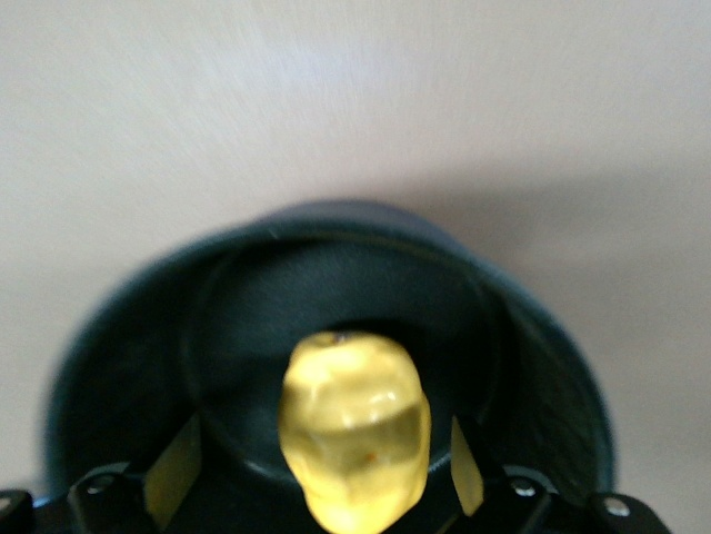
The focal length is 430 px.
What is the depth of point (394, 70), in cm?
17.8
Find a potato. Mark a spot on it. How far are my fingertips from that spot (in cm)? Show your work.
Where the fingertips would meet: pixel (330, 425), depth ≈ 16.4 cm
Potato: pixel (357, 429), depth ≈ 15.7 cm
Ahead = object depth − fingertip depth = 15.7 − 16.4 = -0.7 cm
Right of the fingertips ≈ 1.0 cm
Down from the fingertips ≈ -0.1 cm
Total distance = √(ahead² + right² + down²) = √((-0.7)² + 1.0² + (-0.1)²) = 1.2 cm
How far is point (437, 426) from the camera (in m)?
0.218
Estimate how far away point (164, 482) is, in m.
0.121
